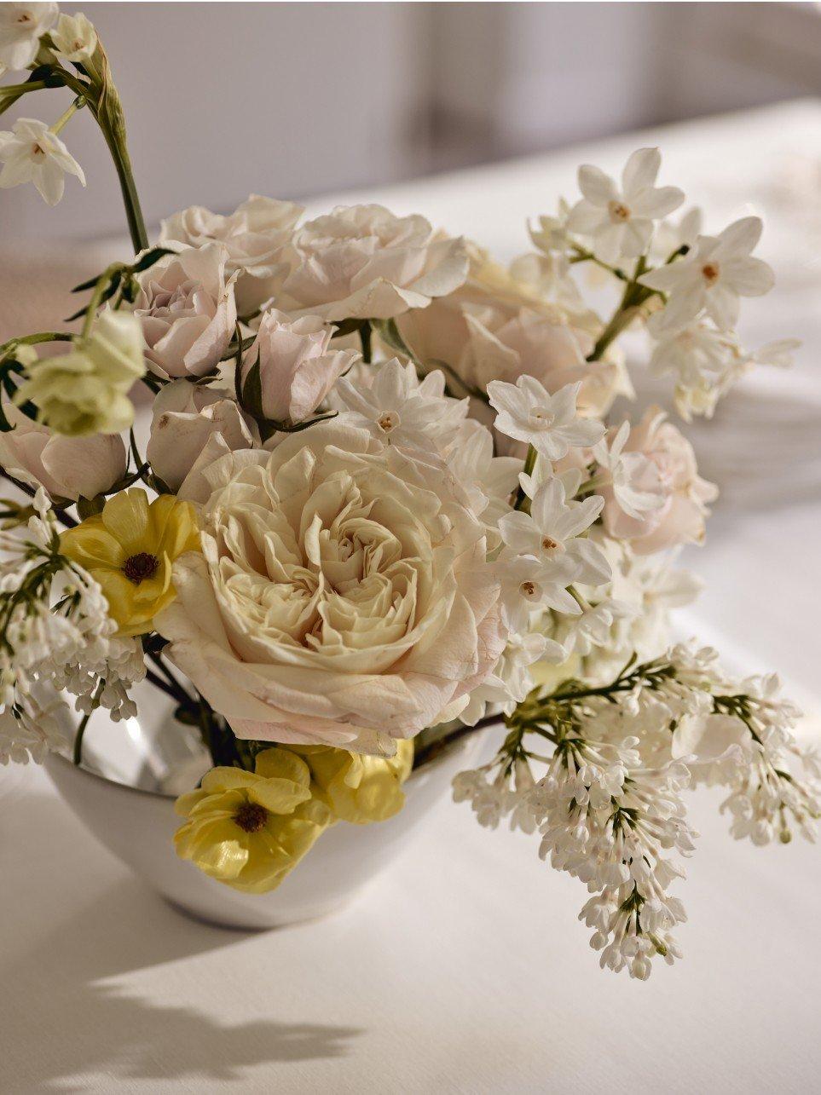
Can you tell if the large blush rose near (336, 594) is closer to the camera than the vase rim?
yes
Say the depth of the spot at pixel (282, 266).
Depth: 52.9 centimetres.
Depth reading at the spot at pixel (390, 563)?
48.4 centimetres.
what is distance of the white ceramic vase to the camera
Roughly 55.9 centimetres from the viewpoint.
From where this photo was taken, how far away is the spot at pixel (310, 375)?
The camera is 49.0 centimetres from the spot at pixel (310, 375).
